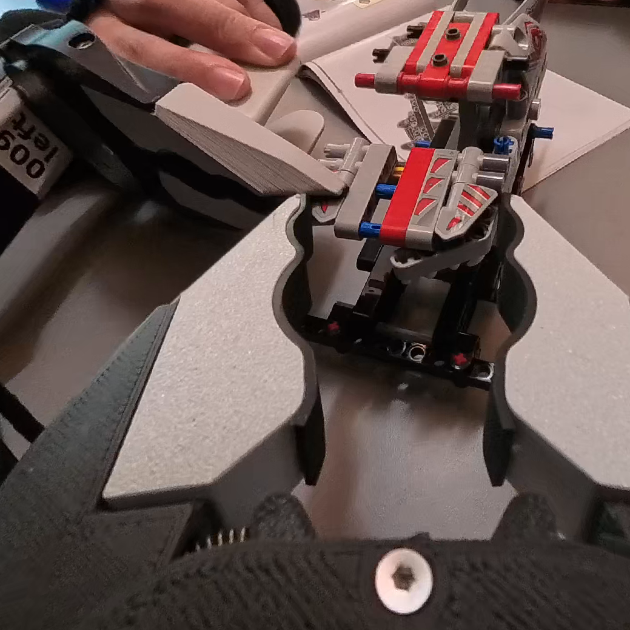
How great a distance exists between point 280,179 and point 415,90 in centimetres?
5.2

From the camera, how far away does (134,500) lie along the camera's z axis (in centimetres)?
7.0

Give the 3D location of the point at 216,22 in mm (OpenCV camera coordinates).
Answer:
(-34, -108, 173)

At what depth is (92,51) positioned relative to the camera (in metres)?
0.162

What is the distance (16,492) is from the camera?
2.89 inches

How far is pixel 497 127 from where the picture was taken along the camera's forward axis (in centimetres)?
15.2

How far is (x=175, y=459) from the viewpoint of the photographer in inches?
2.89

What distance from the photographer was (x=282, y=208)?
0.121 meters

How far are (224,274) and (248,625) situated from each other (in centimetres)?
6.4

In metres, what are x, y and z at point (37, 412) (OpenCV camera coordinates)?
(-0.107, 0.034, 0.230)

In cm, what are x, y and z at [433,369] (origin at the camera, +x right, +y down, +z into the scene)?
(4.4, 1.8, 17.3)

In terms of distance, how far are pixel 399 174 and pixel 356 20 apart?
253 millimetres

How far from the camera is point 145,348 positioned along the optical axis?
90 millimetres

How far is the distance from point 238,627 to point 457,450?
133 mm

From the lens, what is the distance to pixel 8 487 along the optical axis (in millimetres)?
74

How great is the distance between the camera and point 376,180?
0.484ft
